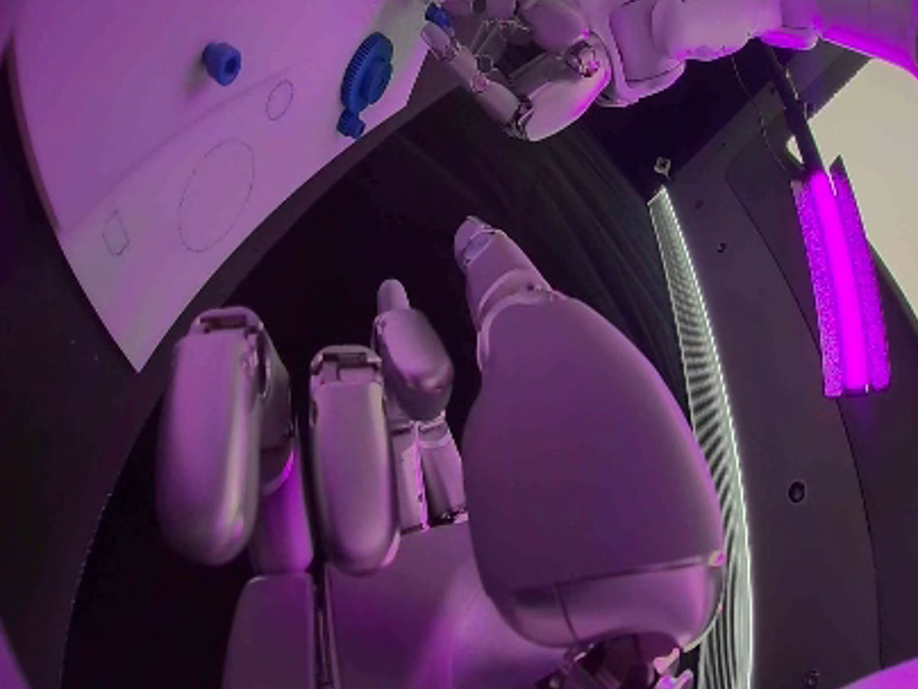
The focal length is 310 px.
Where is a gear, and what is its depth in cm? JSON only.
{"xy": [366, 71], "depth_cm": 20.7}
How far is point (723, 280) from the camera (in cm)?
181.9
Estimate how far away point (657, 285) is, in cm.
206.5
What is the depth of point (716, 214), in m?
2.011
